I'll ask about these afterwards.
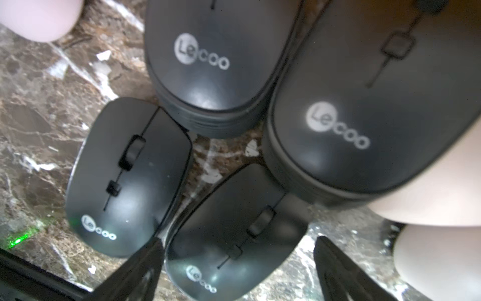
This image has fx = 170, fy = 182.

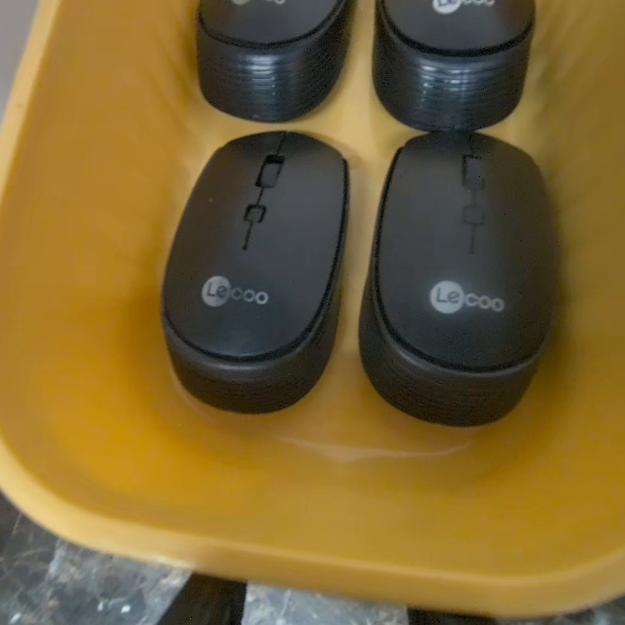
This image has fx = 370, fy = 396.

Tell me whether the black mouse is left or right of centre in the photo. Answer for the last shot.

right

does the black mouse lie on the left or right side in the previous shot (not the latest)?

left

